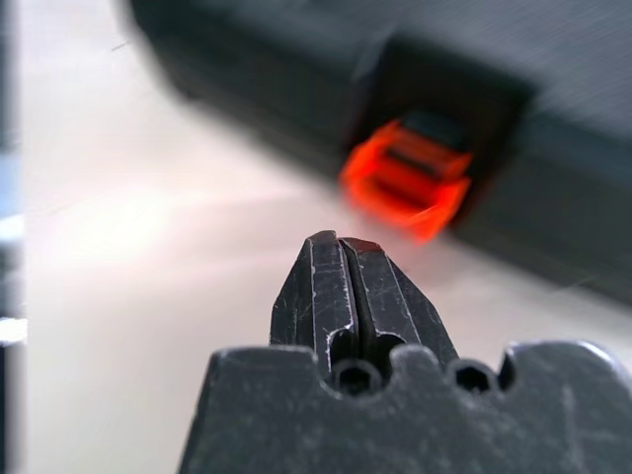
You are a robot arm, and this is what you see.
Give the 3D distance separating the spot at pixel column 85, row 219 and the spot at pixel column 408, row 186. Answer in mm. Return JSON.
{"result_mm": 111}
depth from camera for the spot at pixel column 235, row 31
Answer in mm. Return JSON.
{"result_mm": 103}
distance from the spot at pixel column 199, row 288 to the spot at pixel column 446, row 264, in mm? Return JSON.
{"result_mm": 81}
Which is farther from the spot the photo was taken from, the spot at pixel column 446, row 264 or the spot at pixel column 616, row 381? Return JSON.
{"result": "spot at pixel column 446, row 264"}
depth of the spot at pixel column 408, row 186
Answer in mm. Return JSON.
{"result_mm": 108}
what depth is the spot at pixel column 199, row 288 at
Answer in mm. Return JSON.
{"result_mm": 127}
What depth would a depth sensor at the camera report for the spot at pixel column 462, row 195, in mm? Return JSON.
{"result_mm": 111}
